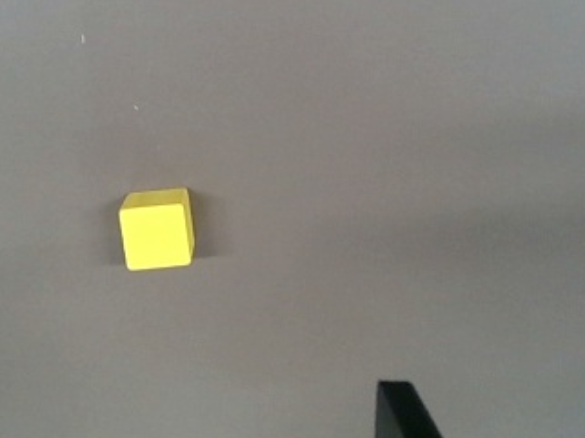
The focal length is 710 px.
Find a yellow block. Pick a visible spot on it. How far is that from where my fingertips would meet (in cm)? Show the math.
Where the fingertips would meet: pixel (176, 398), depth ≈ 16.4 cm
Yellow block: pixel (155, 217), depth ≈ 52.7 cm
Forward = object depth − fingertip depth = 52.7 − 16.4 = 36.3 cm
Right of the fingertips ≈ -4.0 cm
Down from the fingertips ≈ -0.4 cm
Total distance = √(forward² + right² + down²) = √(36.3² + (-4.0)² + (-0.4)²) = 36.5 cm
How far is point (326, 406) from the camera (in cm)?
61.4
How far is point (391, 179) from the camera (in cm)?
57.0
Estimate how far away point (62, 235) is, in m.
0.587
